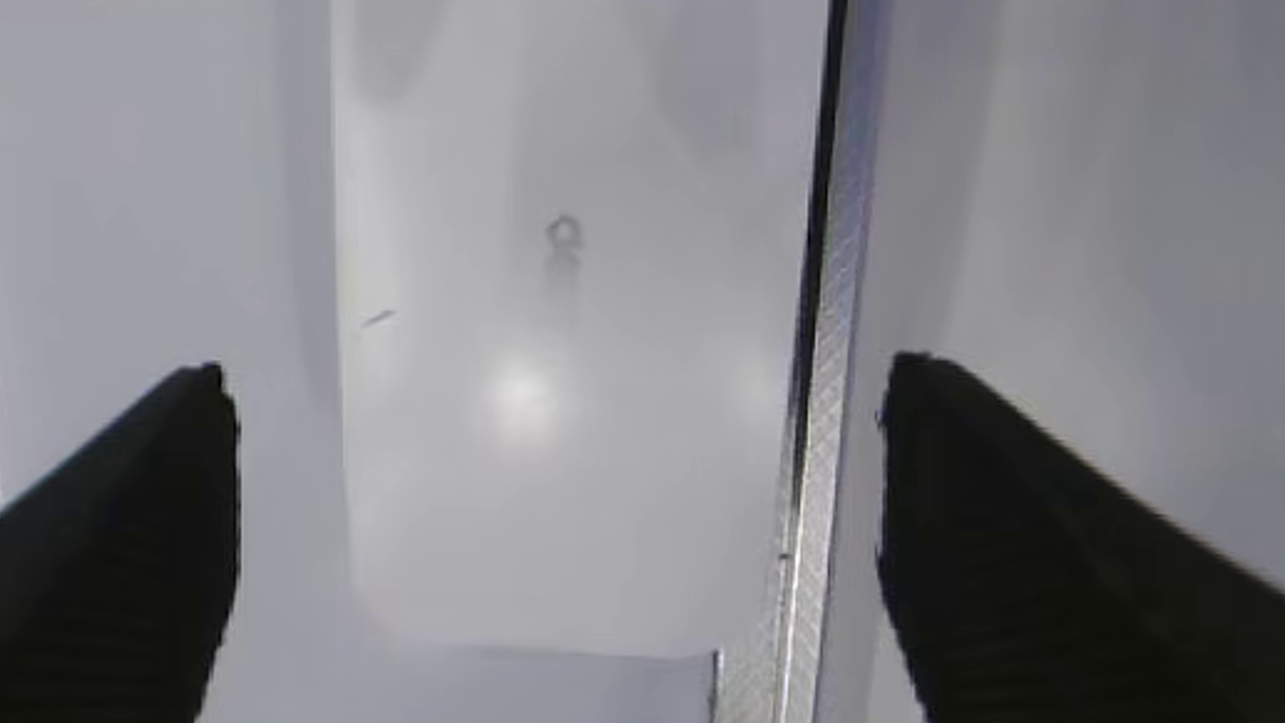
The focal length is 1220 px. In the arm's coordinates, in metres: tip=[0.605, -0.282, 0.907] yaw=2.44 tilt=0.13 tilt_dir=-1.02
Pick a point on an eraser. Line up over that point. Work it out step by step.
Eraser: pixel (575, 190)
Spot straight below the gripper: (589, 238)
Error right in the picture ≈ -0.002 m
Error up in the picture ≈ 0.007 m
Picture right, in the arm's axes = (cos(yaw), sin(yaw)) = (cos(2.44), sin(2.44)) = (-0.764, 0.645)
Picture up, in the arm's axes = (-sin(yaw), cos(yaw)) = (-0.645, -0.764)
Move = error right × picture right + error up × picture up = -0.002 × (-0.764, 0.645) + 0.007 × (-0.645, -0.764) = (-0.003, -0.007) m
New position = tip + move = (0.605, -0.282) + (-0.003, -0.007) = (0.602, -0.289) m
Length of the move = √((-0.003)² + (-0.007)²) = 0.008 m
Lined up already (within 0.02 m)? 0.008 < 0.02, so yes
